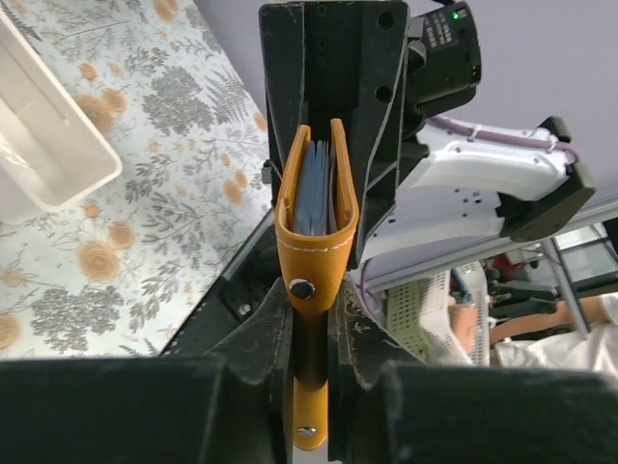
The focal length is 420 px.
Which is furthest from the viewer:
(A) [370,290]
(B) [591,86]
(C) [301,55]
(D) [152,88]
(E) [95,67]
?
(A) [370,290]

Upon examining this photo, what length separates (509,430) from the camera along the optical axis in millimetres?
29

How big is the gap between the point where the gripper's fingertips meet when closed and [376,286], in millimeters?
767

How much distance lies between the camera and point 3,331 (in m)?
0.316

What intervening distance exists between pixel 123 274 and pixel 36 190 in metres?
0.108

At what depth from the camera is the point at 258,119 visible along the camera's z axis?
0.785 m

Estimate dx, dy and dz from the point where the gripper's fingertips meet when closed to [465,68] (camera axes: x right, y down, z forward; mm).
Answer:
(102, -129, 122)

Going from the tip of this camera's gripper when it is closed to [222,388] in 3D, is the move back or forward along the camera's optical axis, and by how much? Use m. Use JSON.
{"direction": "back", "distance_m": 0.116}

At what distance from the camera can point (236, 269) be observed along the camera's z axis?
0.568 meters

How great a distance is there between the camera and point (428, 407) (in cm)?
3.1

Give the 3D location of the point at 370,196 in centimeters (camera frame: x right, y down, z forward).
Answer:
(3.3, -1.9, 22.4)

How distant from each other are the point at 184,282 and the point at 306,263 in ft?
1.394

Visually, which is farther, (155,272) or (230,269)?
(230,269)

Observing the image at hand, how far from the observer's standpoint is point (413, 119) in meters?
0.316

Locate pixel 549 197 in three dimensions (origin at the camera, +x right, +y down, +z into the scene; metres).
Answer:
(0.256, -0.036, 0.431)

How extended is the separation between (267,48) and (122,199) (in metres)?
0.321

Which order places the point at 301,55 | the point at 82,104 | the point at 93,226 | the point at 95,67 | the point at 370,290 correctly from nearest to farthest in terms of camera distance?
the point at 301,55, the point at 93,226, the point at 82,104, the point at 95,67, the point at 370,290

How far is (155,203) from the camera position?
49.2 centimetres

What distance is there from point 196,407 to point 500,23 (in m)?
0.770

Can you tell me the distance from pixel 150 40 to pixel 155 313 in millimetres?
396

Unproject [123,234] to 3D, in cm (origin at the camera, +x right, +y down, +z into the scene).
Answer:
(-19.4, 0.3, 43.9)

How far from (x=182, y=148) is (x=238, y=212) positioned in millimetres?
123

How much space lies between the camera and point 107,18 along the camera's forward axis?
1.752ft

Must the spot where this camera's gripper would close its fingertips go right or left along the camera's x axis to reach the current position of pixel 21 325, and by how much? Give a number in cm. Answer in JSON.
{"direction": "left", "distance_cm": 22.7}

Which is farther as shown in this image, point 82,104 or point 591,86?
point 591,86

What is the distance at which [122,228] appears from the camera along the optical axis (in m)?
0.440

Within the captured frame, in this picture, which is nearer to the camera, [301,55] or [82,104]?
[301,55]
